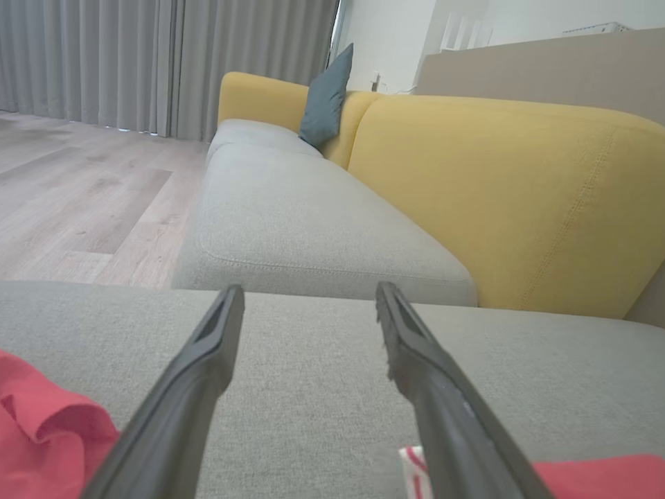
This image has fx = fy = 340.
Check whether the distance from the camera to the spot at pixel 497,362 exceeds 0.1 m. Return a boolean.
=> True
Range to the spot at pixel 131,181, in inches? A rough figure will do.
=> Around 69 in.
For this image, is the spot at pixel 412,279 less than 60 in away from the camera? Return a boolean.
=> True
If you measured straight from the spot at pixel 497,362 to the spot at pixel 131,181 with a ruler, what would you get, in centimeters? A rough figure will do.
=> Around 194 cm.
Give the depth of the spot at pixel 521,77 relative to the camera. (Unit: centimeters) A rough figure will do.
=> Around 112 cm.
